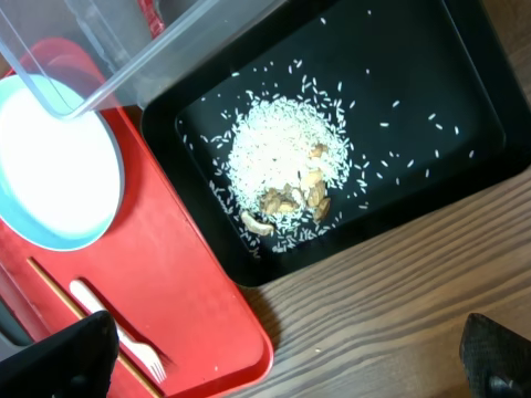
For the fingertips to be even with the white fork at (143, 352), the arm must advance 236 mm.
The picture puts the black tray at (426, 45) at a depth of 274 mm.
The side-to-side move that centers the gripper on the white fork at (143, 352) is 174 mm left.
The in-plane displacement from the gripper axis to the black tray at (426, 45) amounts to 104 mm right and 64 mm up.
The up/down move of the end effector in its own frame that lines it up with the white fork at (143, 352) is 271 mm down.
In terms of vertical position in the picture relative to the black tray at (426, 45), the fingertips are further down.
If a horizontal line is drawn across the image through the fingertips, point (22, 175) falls above it.
